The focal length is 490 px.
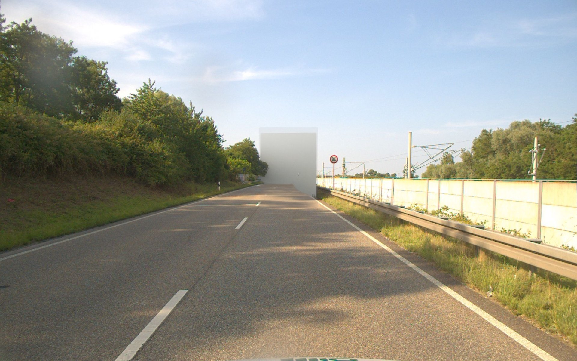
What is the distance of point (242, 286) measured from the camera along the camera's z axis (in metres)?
6.92

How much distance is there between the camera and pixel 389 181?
4760 cm

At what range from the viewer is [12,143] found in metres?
19.7

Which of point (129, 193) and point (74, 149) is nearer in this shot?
point (74, 149)

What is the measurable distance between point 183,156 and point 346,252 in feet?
137

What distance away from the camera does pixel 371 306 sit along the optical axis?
19.5ft

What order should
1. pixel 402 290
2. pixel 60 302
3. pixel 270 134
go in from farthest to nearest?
pixel 270 134, pixel 402 290, pixel 60 302

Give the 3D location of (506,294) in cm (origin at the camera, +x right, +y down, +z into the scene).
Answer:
(272, 142, 618)

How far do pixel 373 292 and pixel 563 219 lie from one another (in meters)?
18.2

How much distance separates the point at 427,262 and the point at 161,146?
107ft

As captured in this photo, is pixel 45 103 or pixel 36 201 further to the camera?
pixel 45 103

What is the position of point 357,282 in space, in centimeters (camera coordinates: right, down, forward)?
(97, 152, 735)

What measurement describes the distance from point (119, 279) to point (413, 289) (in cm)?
435

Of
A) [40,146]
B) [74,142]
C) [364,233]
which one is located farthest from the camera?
[74,142]

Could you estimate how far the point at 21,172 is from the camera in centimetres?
2114

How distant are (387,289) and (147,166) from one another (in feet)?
103

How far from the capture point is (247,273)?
25.8 feet

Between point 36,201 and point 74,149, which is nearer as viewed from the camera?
point 36,201

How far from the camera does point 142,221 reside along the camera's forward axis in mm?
16764

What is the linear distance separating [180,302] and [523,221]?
2304 cm

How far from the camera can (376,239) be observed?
1256 cm

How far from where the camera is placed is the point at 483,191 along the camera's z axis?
29.9 m

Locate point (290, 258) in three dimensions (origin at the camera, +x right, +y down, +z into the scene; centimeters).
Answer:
(-5, 149, 942)
